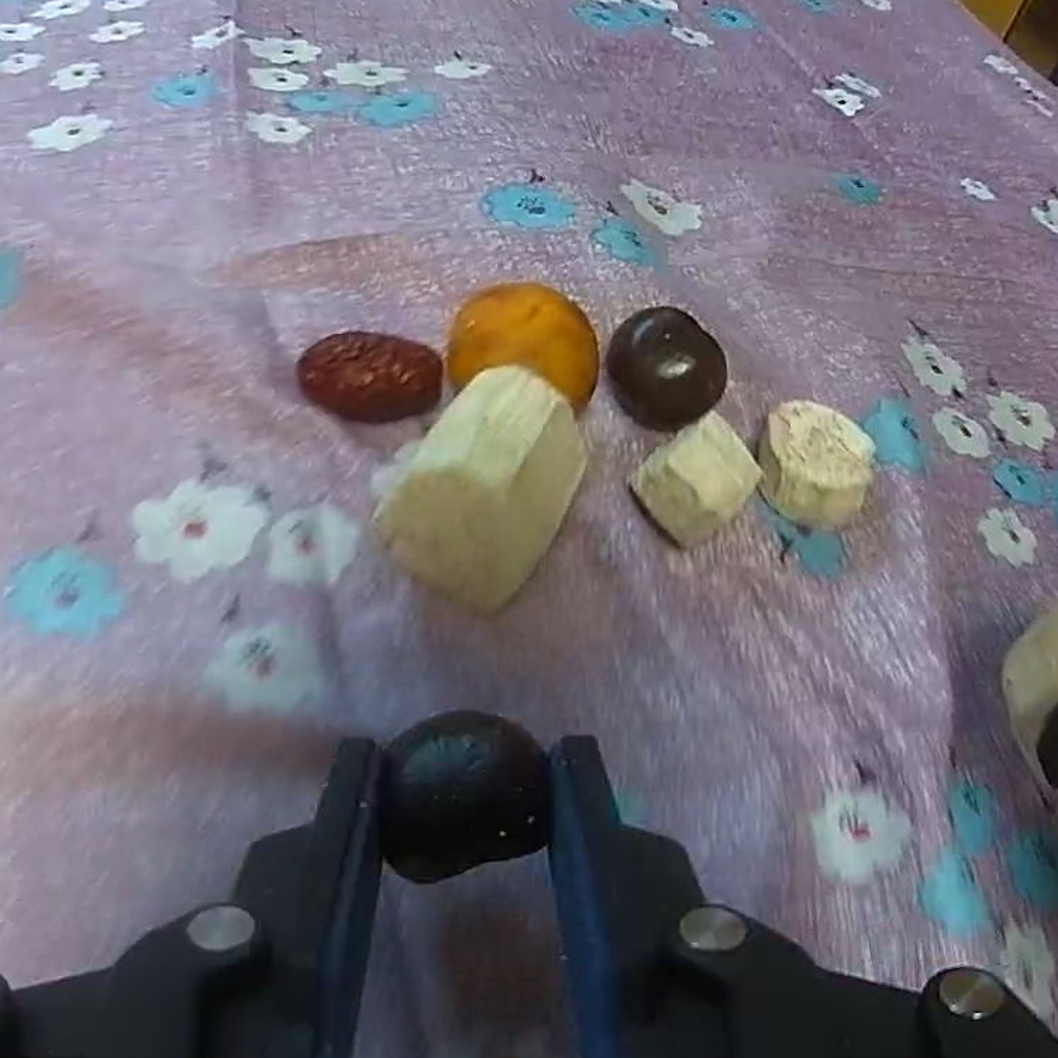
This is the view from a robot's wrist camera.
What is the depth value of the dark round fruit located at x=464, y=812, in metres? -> roughly 0.109 metres
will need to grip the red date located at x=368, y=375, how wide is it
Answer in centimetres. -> roughly 2.0 centimetres
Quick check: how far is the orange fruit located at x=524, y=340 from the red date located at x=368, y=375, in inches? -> roughly 1.3 inches
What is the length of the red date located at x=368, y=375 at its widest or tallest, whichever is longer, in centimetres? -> roughly 3.0 centimetres
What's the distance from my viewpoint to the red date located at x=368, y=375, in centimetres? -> roughly 17.3 centimetres
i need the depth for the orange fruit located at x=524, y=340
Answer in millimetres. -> roughly 167 millimetres
